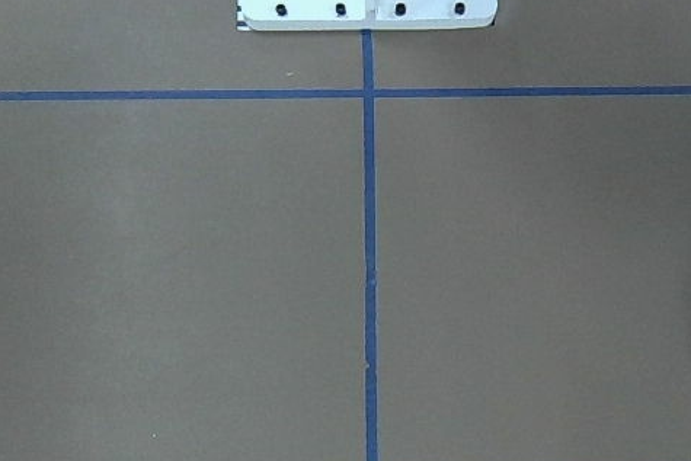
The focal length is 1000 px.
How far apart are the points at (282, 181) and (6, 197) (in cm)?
25.2
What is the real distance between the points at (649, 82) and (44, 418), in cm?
66.2
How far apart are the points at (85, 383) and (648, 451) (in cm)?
48.5
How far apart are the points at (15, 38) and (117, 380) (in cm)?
39.7
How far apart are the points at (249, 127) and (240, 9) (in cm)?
14.1
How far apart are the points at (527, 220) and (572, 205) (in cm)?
4.8
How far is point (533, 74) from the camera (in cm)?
101.9
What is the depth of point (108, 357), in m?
0.87
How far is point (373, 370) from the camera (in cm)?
87.8
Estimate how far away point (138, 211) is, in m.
0.93
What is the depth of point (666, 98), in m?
1.01
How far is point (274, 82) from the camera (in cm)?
100.4
